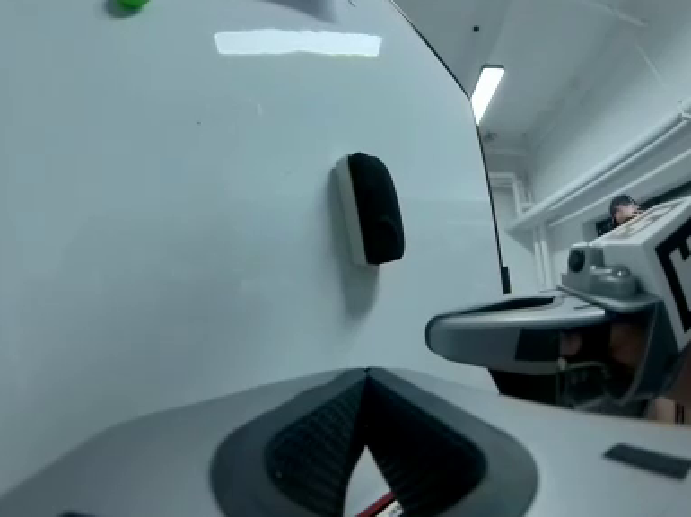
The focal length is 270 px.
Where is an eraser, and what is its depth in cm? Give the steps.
Position in the image: (372, 209)
Opposite edges: (359, 154), (382, 263)
Size in the image = √((382 - 359)² + (263 - 154)²) = 111 px
Real size ≈ 9.9 cm
Distance = focal length × real size / size in the image = 270 × 9.9 / 111 = 24.1 cm
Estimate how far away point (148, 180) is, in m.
0.14
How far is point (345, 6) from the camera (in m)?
0.33
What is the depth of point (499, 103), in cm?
272.3
